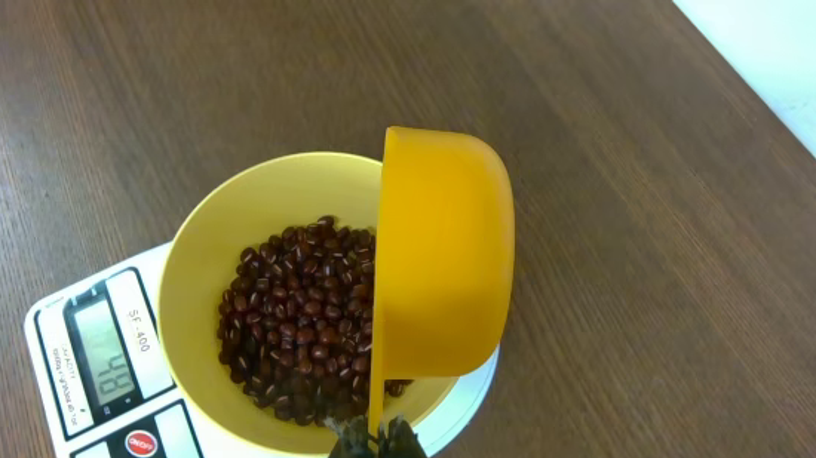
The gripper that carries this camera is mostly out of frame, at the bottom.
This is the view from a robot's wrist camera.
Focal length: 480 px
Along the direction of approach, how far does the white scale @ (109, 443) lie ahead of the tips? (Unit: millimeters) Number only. 91
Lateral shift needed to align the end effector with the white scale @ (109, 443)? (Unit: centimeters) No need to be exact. 13 to the left
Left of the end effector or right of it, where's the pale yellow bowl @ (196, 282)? left
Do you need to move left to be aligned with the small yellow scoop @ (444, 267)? No
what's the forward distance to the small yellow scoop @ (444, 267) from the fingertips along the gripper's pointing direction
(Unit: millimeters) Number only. 21
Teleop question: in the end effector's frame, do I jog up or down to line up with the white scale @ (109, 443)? down
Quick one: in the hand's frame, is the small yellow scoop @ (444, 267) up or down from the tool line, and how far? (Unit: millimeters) 28 up
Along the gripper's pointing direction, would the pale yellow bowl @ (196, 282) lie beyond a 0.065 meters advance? Yes
